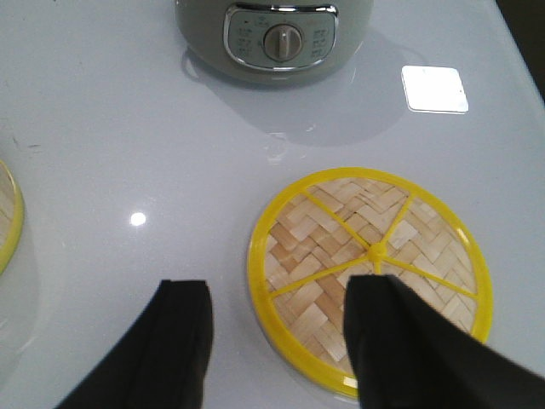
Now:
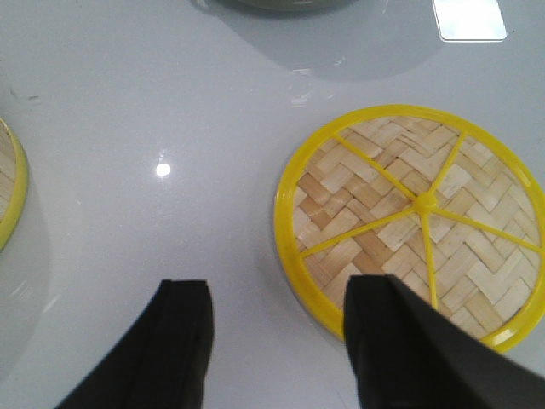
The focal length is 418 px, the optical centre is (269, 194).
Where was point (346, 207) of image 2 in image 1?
[311, 254]
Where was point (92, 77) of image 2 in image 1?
[89, 131]
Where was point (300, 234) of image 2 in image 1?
[270, 277]
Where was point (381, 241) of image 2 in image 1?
[339, 284]
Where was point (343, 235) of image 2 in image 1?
[308, 278]
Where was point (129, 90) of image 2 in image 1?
[123, 144]
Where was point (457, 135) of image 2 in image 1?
[406, 196]
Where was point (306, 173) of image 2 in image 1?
[278, 223]
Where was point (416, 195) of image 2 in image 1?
[370, 245]
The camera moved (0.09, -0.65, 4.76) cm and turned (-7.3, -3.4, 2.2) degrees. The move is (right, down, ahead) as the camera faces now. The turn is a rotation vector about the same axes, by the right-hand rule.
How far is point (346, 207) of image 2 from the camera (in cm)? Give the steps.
Same point in image 1: (311, 254)
Lens distortion: small
With the camera's turn undone = (311, 254) rotated by (7.3, 3.4, -2.2) degrees = (337, 198)
Disparity in x = 337 - 346 = -9 px, too small to triangulate
Depth: about 32.6 cm
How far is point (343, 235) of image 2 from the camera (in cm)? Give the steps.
Same point in image 1: (308, 278)
Lens distortion: small
With the camera's turn undone = (308, 278) rotated by (7.3, 3.4, -2.2) degrees = (334, 222)
Disparity in y = 222 - 235 = -13 px
Pixels from centre = 222 - 194 = 28 px
Depth = (focal length * move down - pixels from centre * move ahead) / disparity = (418 * (-0.65) - 28 * 4.76) / (-13) = (-271.7 - 133.28) / (-13) = -404.98 / (-13) = 31.2 cm
